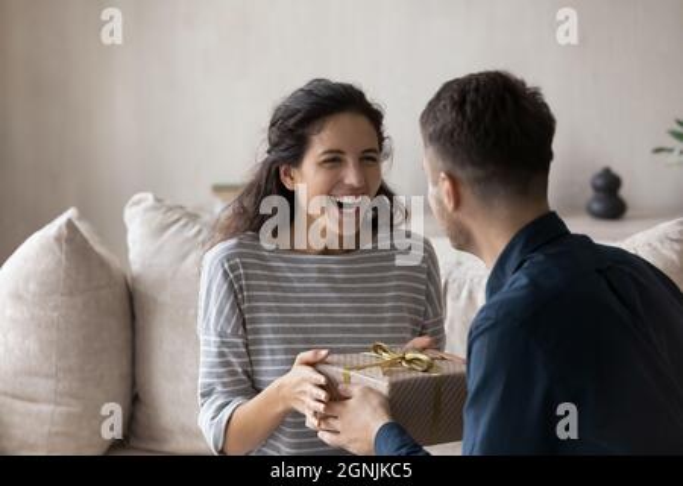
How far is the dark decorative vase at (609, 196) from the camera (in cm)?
332.4
